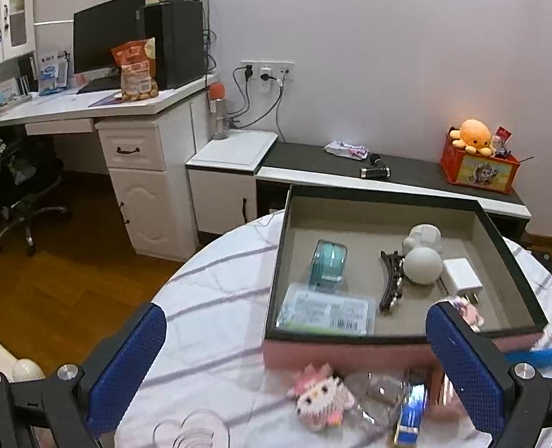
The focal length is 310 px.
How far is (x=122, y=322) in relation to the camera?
1.11m

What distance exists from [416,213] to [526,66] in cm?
130.9

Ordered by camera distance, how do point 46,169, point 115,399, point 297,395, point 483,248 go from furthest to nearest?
point 46,169
point 483,248
point 297,395
point 115,399

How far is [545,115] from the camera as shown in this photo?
3.442ft

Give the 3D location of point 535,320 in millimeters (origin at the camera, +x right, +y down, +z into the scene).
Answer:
(265, 103, 228)

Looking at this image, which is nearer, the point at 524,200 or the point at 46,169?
the point at 524,200

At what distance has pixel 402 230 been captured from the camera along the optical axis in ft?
1.39

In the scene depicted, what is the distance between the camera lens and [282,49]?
4.085ft

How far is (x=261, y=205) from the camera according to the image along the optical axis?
1303 millimetres

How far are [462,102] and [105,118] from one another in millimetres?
1523

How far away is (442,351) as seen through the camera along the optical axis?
0.09 m

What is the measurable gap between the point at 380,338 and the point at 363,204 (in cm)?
22.6

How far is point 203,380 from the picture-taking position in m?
0.25

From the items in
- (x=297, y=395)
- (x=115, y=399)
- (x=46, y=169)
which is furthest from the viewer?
(x=46, y=169)

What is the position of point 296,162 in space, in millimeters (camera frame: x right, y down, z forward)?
(84, -258, 1304)

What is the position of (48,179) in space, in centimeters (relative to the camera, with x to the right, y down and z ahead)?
(-134.8, -24.8, 147.9)

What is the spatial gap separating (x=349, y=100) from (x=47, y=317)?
1.69 m

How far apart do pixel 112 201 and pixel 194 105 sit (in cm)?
96.6

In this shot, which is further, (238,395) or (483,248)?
(483,248)

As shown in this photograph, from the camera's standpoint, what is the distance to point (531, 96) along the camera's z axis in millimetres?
1028

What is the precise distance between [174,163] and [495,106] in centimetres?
145.8

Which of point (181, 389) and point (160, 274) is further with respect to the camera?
point (160, 274)

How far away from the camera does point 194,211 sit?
54.52 inches
